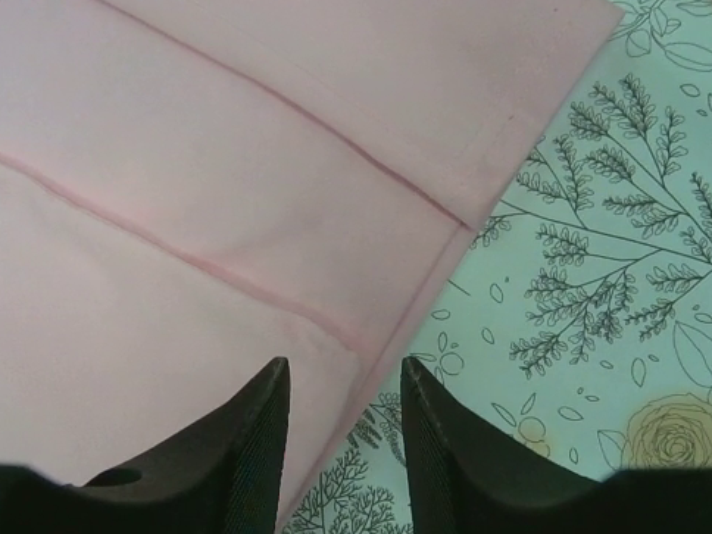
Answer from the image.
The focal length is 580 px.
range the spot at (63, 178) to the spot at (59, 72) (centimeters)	3.8
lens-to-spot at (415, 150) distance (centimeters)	19.8
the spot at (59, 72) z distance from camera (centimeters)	20.8
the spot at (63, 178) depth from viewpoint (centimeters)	20.8
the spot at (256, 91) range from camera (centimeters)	20.6
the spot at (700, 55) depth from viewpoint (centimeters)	19.9
